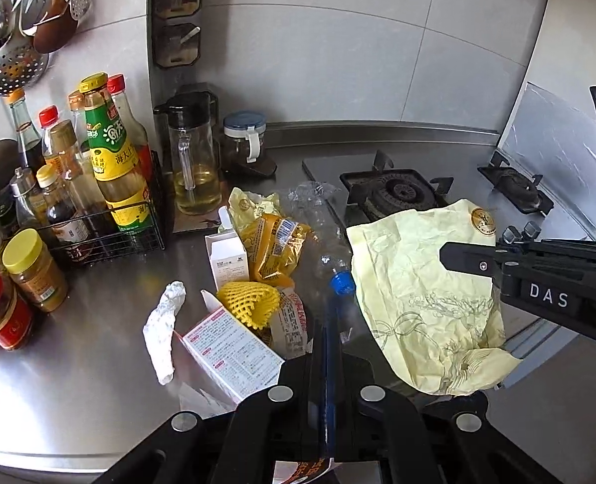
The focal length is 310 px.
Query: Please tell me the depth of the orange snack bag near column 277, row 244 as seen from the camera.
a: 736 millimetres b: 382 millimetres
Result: b: 382 millimetres
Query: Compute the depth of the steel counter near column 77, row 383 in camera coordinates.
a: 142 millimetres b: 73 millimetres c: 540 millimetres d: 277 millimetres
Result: d: 277 millimetres
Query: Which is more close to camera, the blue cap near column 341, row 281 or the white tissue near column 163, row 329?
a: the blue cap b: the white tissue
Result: b: the white tissue
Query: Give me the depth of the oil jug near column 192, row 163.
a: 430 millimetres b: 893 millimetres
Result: a: 430 millimetres
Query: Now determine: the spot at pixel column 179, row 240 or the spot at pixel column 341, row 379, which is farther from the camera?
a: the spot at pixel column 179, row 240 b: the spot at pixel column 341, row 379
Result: a: the spot at pixel column 179, row 240
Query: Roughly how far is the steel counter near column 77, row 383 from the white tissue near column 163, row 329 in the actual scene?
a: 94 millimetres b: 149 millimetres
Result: b: 149 millimetres
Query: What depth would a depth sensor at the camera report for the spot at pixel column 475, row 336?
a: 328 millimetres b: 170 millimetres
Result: b: 170 millimetres
